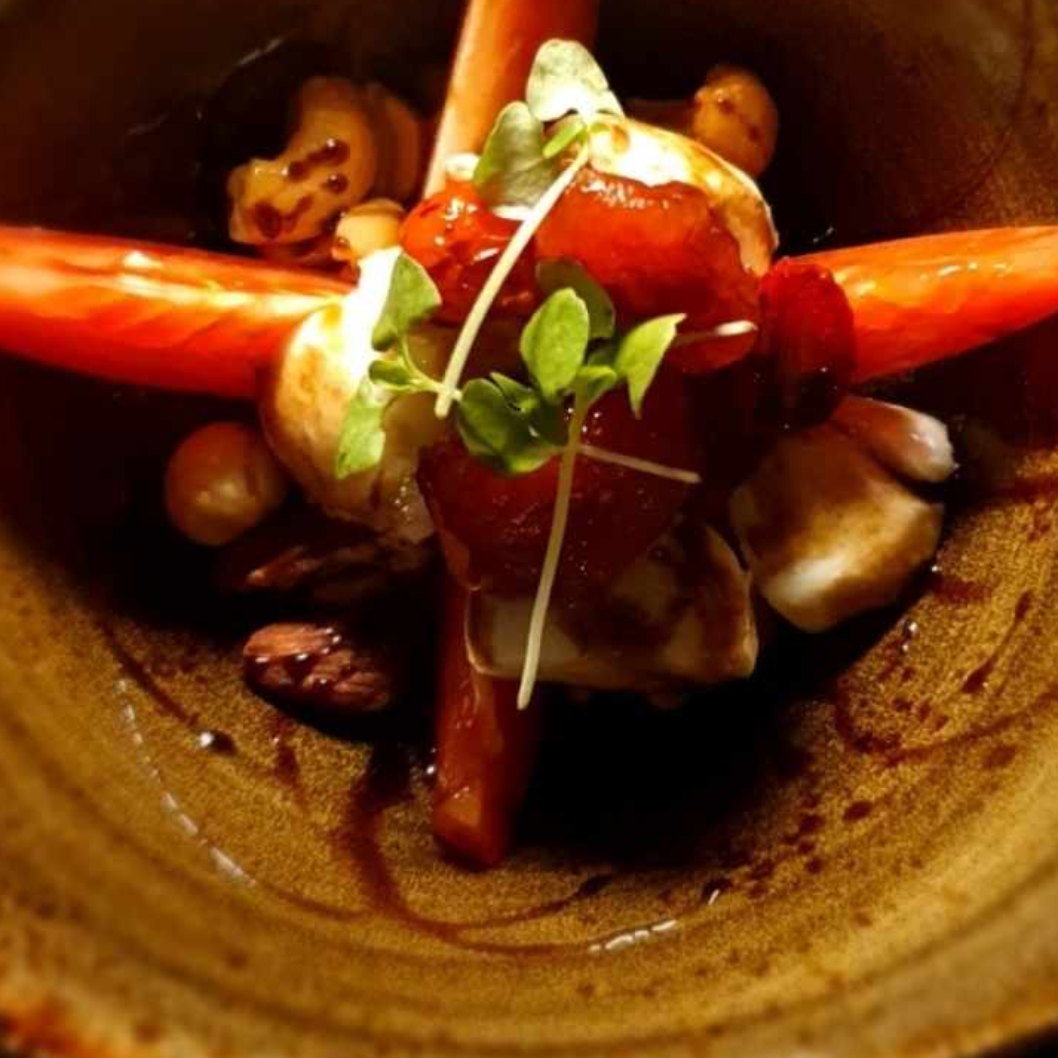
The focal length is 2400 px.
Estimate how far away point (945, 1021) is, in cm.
20.5
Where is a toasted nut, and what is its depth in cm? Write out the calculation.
Pixel: (318, 561)
Edges: (218, 558), (431, 558)
Span in pixels = 431 − 218 = 213 px
Actual span ≈ 2.3 cm
Distance from the camera = focal length × actual span / span in pixels = 2400 × 2.3 / 213 = 25.9 cm
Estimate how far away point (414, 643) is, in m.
0.263
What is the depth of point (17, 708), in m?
0.233
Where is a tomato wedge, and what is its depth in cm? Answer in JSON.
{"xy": [113, 304], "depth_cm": 24.8}
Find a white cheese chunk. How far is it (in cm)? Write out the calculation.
Pixel: (328, 396)
Edges: (365, 257), (370, 527)
Span in pixels = √((370 − 365)² + (527 − 257)²) = 270 px
Actual span ≈ 2.8 cm
Distance from the camera = focal length × actual span / span in pixels = 2400 × 2.8 / 270 = 24.9 cm
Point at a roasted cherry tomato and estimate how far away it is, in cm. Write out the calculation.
Pixel: (595, 505)
Edges: (444, 545), (698, 447)
Span in pixels = √((698 − 444)² + (545 − 447)²) = 272 px
Actual span ≈ 2.7 cm
Distance from the camera = focal length × actual span / span in pixels = 2400 × 2.7 / 272 = 23.8 cm
